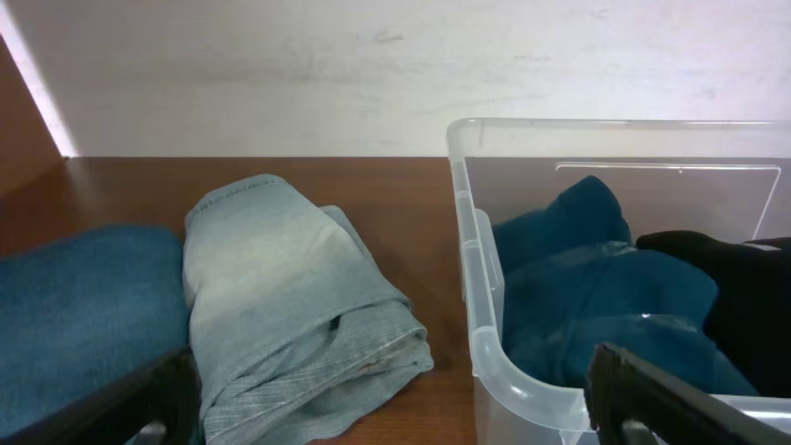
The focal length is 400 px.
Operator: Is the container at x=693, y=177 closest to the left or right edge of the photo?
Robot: right
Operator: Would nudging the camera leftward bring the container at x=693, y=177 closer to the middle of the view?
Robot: no
